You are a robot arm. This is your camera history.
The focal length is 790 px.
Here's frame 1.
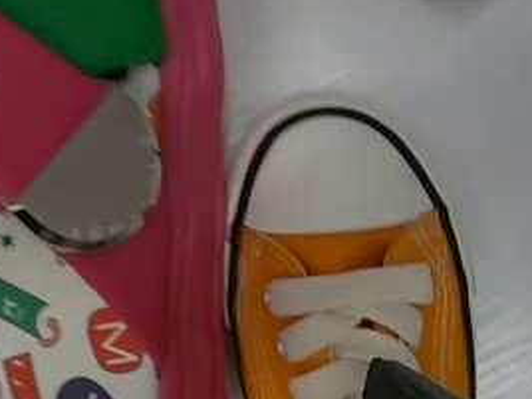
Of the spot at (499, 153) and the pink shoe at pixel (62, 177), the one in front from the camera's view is the pink shoe at pixel (62, 177).
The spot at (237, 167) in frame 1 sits 10.7 in from the camera.
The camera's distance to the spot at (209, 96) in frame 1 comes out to 10.3 in.
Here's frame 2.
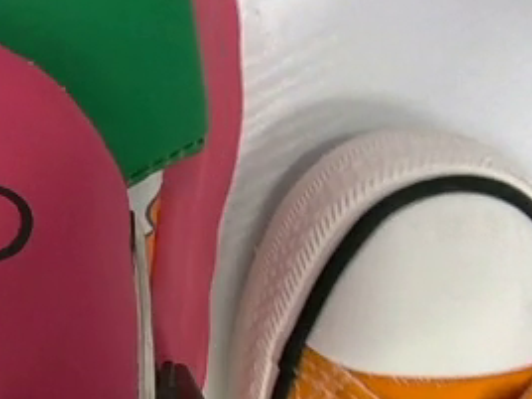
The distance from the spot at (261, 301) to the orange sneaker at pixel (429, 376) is 1.6 in.
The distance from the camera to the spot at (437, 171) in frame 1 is 12.2 in.
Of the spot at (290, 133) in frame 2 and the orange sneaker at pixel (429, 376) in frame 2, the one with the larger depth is the spot at (290, 133) in frame 2.
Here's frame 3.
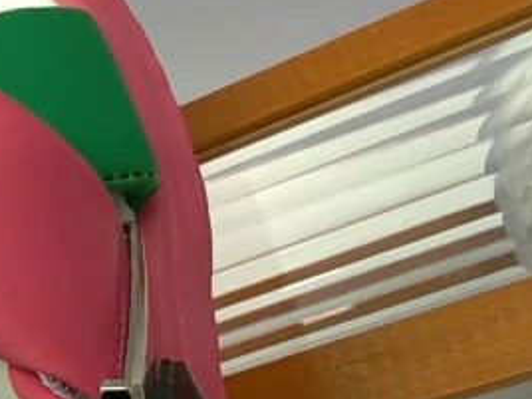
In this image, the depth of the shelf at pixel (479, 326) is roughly 6.8 in.
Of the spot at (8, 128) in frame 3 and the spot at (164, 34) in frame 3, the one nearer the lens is the spot at (8, 128) in frame 3.
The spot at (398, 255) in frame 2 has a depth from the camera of 6.5 in.
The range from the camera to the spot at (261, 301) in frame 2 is 7.1 in.
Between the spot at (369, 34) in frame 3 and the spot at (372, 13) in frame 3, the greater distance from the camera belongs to the spot at (372, 13) in frame 3.
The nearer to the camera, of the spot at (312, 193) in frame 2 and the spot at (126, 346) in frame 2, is the spot at (126, 346) in frame 2.
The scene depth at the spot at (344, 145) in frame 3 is 8.6 in.
